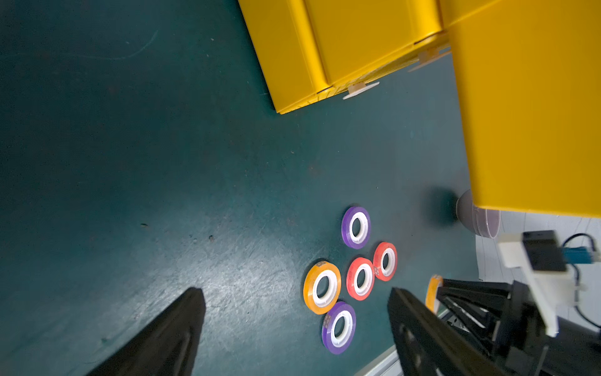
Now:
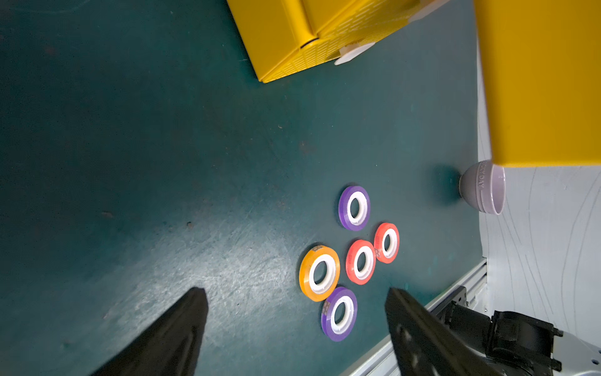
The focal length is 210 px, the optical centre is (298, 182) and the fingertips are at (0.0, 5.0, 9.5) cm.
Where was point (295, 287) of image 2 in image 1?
[300, 300]
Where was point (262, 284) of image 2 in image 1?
[270, 295]
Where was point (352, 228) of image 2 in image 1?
[353, 246]
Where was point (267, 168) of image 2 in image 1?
[279, 189]
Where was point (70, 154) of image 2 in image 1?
[120, 174]
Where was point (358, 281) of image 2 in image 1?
[357, 297]
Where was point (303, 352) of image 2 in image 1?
[304, 363]
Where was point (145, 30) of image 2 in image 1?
[185, 71]
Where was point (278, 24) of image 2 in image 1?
[298, 72]
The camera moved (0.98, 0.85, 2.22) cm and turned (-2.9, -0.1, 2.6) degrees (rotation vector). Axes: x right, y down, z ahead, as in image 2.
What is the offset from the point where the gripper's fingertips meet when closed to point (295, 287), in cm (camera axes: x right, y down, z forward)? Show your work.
Match in image 1: (300, 300)
Lens distortion: small, but non-square pixels can throw off triangulation
Estimated depth ≈ 21.3 cm
Right of the camera ≈ -0.3 cm
Down from the camera ≈ 10.0 cm
Offset = (right, down, depth) − fingertips = (-0.3, 10.0, 21.3) − (0.0, 5.0, 9.5) = (-0.3, 5.0, 11.8) cm
Between the fingers? no
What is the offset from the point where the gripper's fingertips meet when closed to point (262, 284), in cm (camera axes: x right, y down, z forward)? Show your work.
Match in image 1: (270, 295)
Lens distortion: small
With the camera's turn undone = (270, 295) rotated by (2.9, 0.1, -2.6) degrees = (276, 283)
Disparity in x = 276 − 262 = 14 px
Pixels from centre = 276 − 298 = -22 px
Depth = (focal length × move right − pixels from centre × move ahead) / disparity = (210 × 0.98 − (-22) × 2.22) / 14 = (205.8 − (-48.84)) / 14 = 254.64 / 14 = 18.2 cm
Right of the camera ≈ -3.1 cm
Down from the camera ≈ 8.3 cm
Offset = (right, down, depth) − fingertips = (-3.1, 8.3, 18.2) − (0.0, 5.0, 9.5) = (-3.1, 3.3, 8.7) cm
Between the fingers? no
